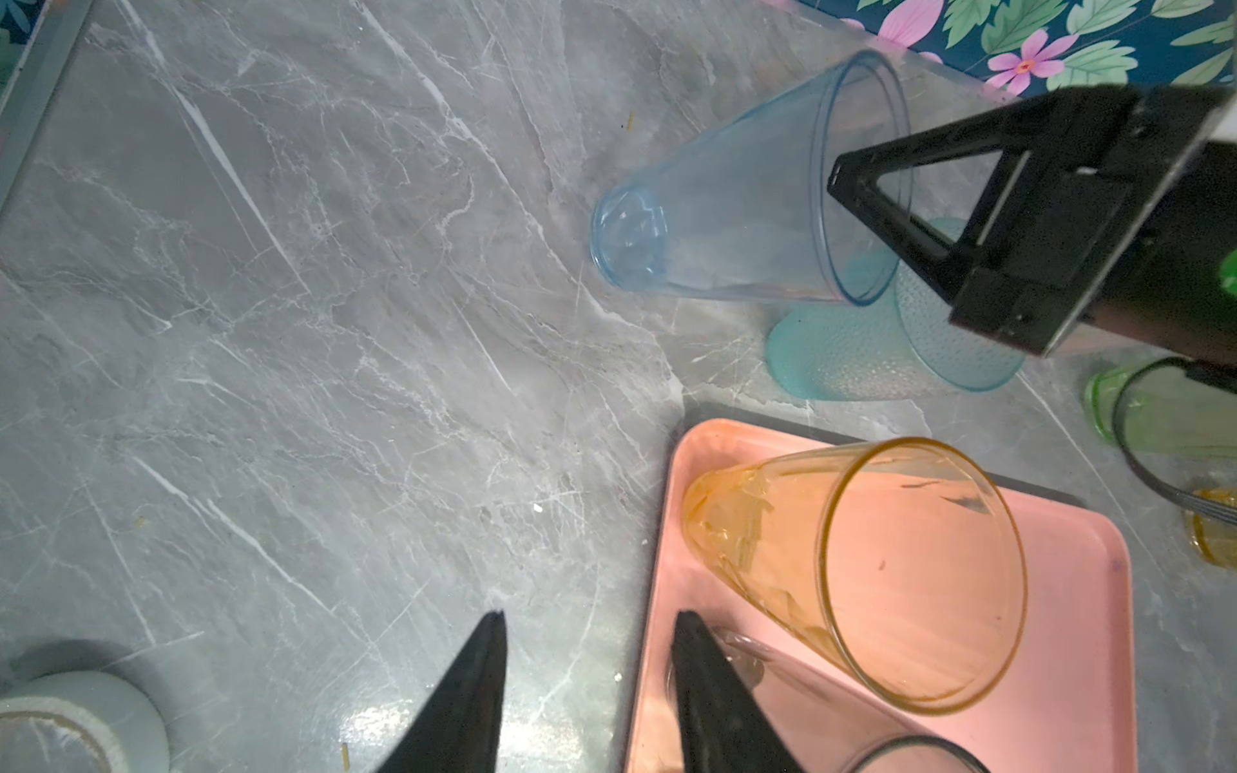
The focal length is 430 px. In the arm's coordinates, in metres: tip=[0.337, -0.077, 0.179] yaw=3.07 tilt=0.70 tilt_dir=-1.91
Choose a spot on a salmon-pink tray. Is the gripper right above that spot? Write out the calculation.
Salmon-pink tray: pixel (1054, 720)
Where the gripper would land: (528, 544)
Error right in the picture ≈ 0.380 m
Error up in the picture ≈ -0.126 m
Picture right, in the arm's axes = (cos(yaw), sin(yaw)) = (cos(3.07), sin(3.07)) = (-0.997, 0.072)
Picture up, in the arm's axes = (-sin(yaw), cos(yaw)) = (-0.072, -0.997)
Move = error right · picture right + error up · picture up = 0.380 · (-0.997, 0.072) + (-0.126) · (-0.072, -0.997) = (-0.370, 0.153) m
New position = tip + move = (0.337, -0.077) + (-0.370, 0.153) = (-0.033, 0.076) m
Length of the move = √((-0.370)² + 0.153²) = 0.400 m
Lined up (within 0.02 m)? 0.400 ≥ 0.02, so no
